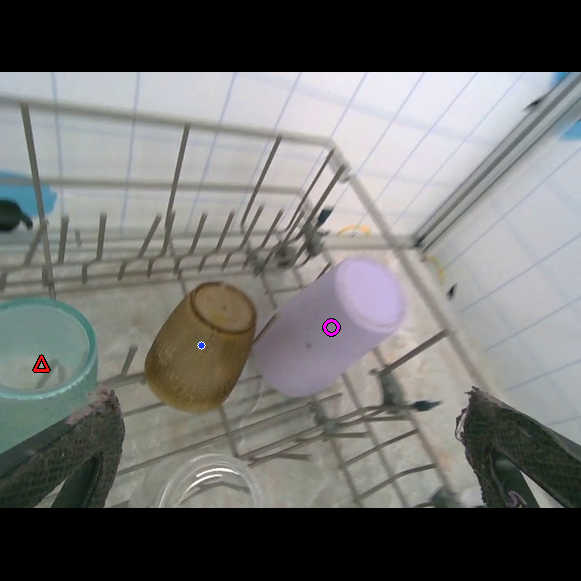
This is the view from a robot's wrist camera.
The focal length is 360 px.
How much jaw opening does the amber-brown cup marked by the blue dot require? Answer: ~6.4cm
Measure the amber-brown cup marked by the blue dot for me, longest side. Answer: ~9.7cm
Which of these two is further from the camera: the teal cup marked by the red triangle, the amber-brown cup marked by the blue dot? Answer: the amber-brown cup
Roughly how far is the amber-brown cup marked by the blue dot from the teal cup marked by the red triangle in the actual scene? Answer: ~8.9cm
